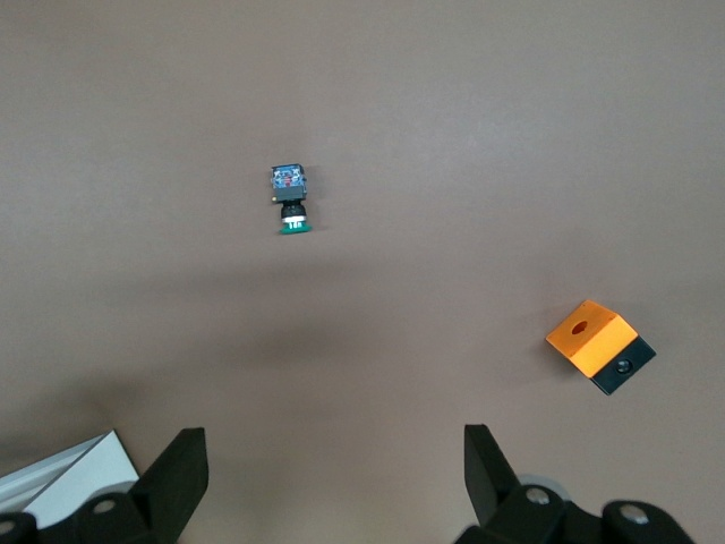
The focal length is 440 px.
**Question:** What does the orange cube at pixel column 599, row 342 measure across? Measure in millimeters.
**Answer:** about 96 millimeters

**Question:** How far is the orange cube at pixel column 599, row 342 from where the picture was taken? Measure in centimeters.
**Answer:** about 47.9 centimeters

